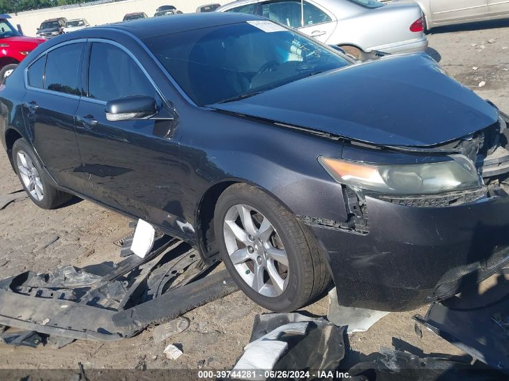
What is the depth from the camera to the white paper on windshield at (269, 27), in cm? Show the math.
Edges: (246, 21), (287, 30)
Physical size parallel to the image plane ≈ 34.2 cm
Size in pixels = √((287 − 246)² + (30 − 21)²) = 42 px
Focal length ≈ 530 px
Depth = focal length × physical size ÷ size in pixels = 530 × 34.2 ÷ 42 = 431.6 cm
